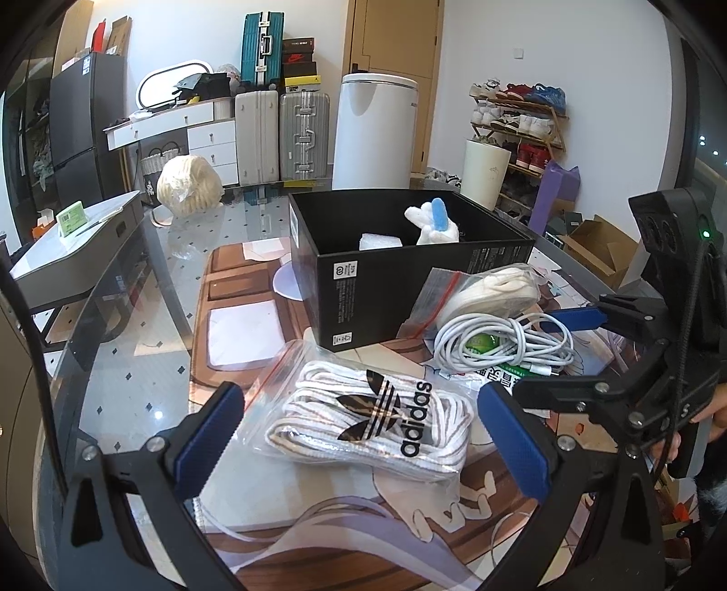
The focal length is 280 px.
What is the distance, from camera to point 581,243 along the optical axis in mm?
1101

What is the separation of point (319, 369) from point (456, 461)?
0.283ft

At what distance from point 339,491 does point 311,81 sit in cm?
216.5

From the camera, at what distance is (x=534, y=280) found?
0.549ft

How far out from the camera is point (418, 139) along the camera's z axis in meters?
2.360

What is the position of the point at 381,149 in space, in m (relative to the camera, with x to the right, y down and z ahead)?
(0.032, -0.247, 0.404)

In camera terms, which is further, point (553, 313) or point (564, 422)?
point (553, 313)

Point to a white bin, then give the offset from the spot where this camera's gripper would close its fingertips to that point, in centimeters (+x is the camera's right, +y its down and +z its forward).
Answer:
[373,132], offset (1.8, -30.3, 25.5)

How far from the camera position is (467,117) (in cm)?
184.5

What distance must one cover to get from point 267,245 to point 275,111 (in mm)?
1751

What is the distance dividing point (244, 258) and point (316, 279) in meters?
0.164

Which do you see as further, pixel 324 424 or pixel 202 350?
pixel 202 350

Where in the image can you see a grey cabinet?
(73, 246)

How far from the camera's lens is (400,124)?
1.257ft

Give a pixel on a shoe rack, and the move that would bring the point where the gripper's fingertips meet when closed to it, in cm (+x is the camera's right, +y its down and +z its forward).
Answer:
[523, 127], offset (93.1, -103.6, 104.5)

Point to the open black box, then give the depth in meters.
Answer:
(391, 296), 0.169 meters

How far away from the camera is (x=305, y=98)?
4.852 feet

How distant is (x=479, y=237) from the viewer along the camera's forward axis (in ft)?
0.818

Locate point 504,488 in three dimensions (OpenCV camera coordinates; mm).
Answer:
(77, 101, 112)

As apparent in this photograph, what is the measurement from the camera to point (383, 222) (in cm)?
26.3

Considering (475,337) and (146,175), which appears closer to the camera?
(475,337)
